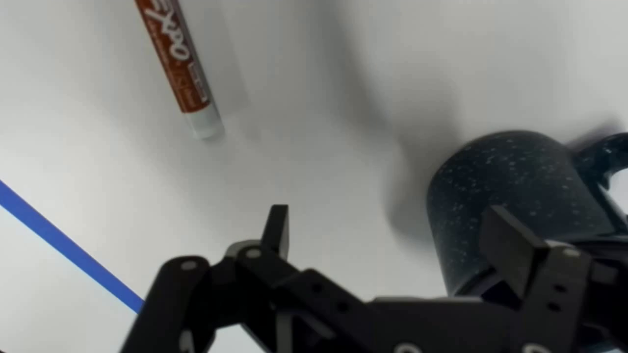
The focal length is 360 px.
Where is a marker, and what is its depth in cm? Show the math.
Position in the image: (179, 64)
Endpoints: (164, 72), (198, 58)
Apparent size = √((198 - 164)² + (72 - 58)²) = 37 px
True size ≈ 2.0 cm
Depth = focal length × true size / apparent size = 360 × 2.0 / 37 = 19.5 cm
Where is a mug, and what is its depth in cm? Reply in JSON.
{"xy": [514, 181], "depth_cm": 18.4}
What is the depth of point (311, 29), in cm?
18.3
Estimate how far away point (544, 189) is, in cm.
17.5
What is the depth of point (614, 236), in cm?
15.6
